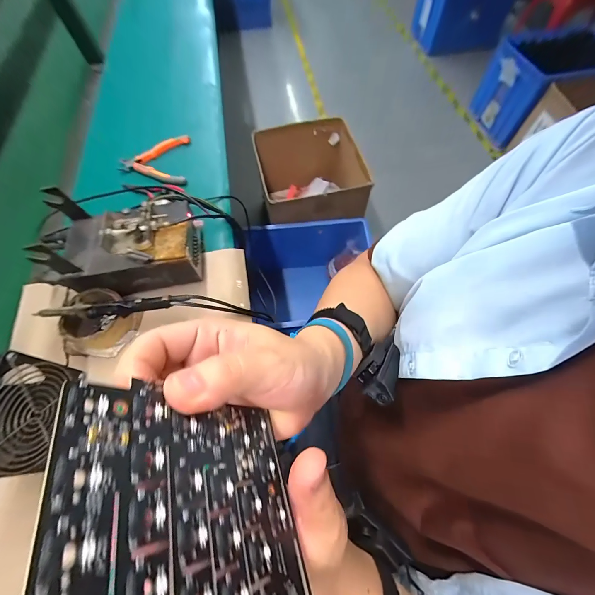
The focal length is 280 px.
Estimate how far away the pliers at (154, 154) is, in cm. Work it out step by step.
Opposite edges: (120, 168), (190, 138)
True size across the line of sight ≈ 15.6 cm
Size in the image = √((190 − 120)² + (168 − 138)²) = 76 px
Distance from the camera = focal length × true size ÷ size in the image = 280 × 15.6 ÷ 76 = 57.5 cm
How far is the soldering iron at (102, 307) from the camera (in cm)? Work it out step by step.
Opposite edges: (35, 312), (184, 302)
True size across the line of sight ≈ 20.3 cm
Size in the image = √((184 − 35)² + (312 − 302)²) = 149 px
Distance from the camera = focal length × true size ÷ size in the image = 280 × 20.3 ÷ 149 = 38.1 cm
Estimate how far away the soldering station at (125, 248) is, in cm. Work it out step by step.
Opposite edges: (24, 248), (203, 268)
True size across the line of sight ≈ 27.1 cm
Size in the image = √((203 − 24)² + (268 − 248)²) = 180 px
Distance from the camera = focal length × true size ÷ size in the image = 280 × 27.1 ÷ 180 = 42.2 cm
